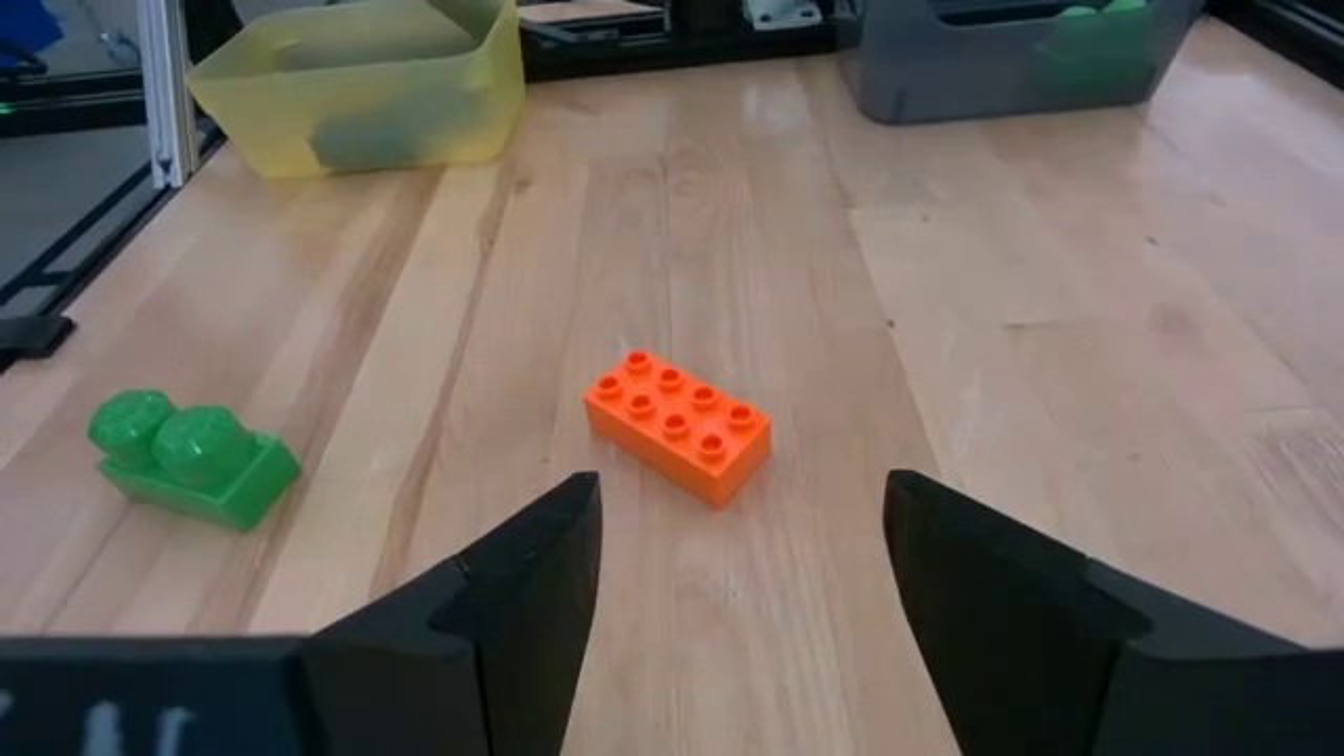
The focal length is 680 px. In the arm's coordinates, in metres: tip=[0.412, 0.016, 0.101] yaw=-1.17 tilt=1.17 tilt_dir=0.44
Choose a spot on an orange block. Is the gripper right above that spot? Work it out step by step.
Orange block: pixel (694, 431)
Going straight down, the gripper lands at: (755, 734)
Gap right in the image ≈ -0.013 m
Gap up in the image ≈ 0.090 m
Image right, in the arm's axes = (cos(yaw), sin(yaw)) = (cos(-1.17), sin(-1.17)) = (0.390, -0.921)
Image up, in the arm's axes = (-sin(yaw), cos(yaw)) = (0.921, 0.390)
Move = gap right × image right + gap up × image up = -0.013 × (0.390, -0.921) + 0.090 × (0.921, 0.390) = (0.078, 0.047) m
Target = tip + move = (0.412, 0.016) + (0.078, 0.047) = (0.490, 0.063) m
Distance to move = √(0.078² + 0.047²) = 0.091 m
Lined up (within 0.02 m)? 0.091 ≥ 0.02, so no
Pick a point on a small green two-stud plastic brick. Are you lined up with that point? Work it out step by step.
Small green two-stud plastic brick: pixel (190, 463)
Going straight down, the gripper lands at: (755, 734)
Gap right in the image ≈ -0.182 m
Gap up in the image ≈ 0.080 m
Image right, in the arm's axes = (cos(yaw), sin(yaw)) = (cos(-1.17), sin(-1.17)) = (0.390, -0.921)
Image up, in the arm's axes = (-sin(yaw), cos(yaw)) = (0.921, 0.390)
Move = gap right × image right + gap up × image up = -0.182 × (0.390, -0.921) + 0.080 × (0.921, 0.390) = (0.003, 0.199) m
Target = tip + move = (0.412, 0.016) + (0.003, 0.199) = (0.415, 0.215) m
Distance to move = √(0.003² + 0.199²) = 0.199 m
Lined up (within 0.02 m)? 0.199 ≥ 0.02, so no
